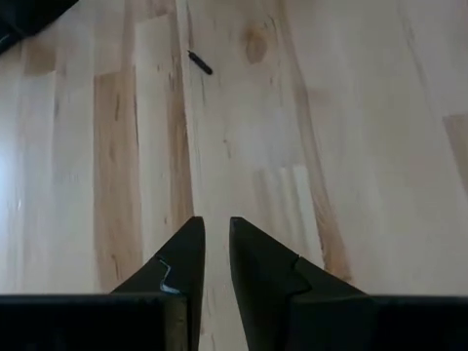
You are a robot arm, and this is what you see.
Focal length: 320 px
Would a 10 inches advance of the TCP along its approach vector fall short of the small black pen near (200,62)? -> nope
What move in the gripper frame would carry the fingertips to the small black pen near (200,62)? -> left by 0.2 inches / up by 2.2 inches / forward by 7.7 inches
